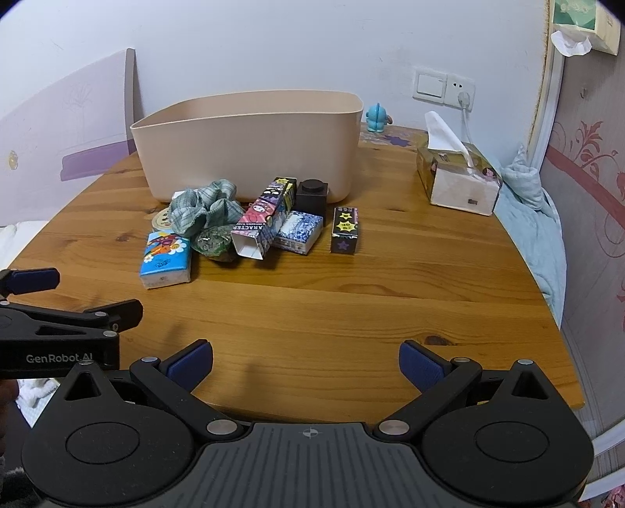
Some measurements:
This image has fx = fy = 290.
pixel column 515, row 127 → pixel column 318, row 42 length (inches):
23.3
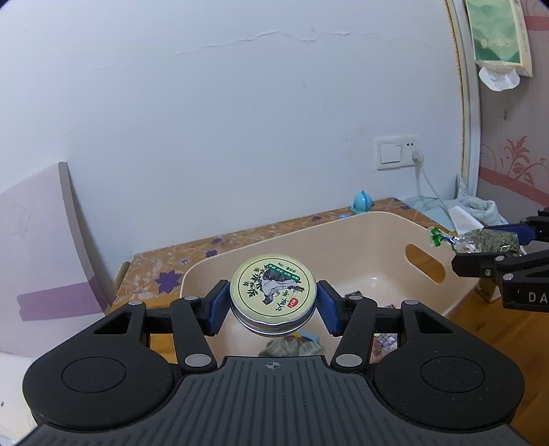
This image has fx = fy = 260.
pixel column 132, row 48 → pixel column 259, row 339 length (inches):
24.0
